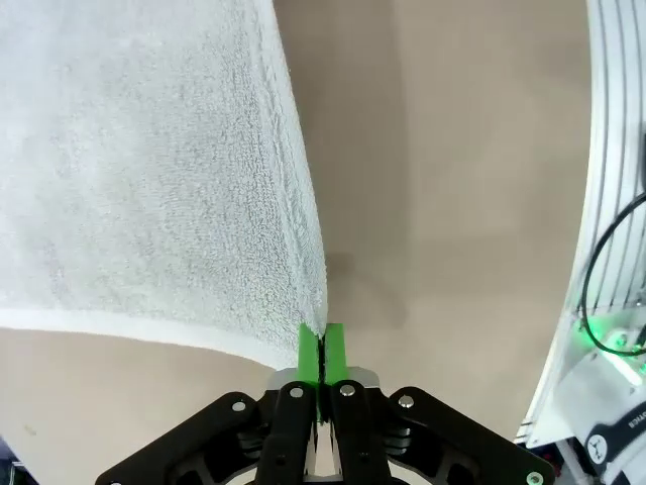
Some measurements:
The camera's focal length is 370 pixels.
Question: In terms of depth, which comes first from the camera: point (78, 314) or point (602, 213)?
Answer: Point (78, 314)

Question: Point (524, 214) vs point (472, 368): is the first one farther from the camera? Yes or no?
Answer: No

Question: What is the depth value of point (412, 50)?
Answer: About 5.8in

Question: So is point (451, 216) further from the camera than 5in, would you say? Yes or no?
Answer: Yes

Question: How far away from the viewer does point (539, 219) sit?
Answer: About 7.0in

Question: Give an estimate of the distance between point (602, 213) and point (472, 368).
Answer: About 10.1in

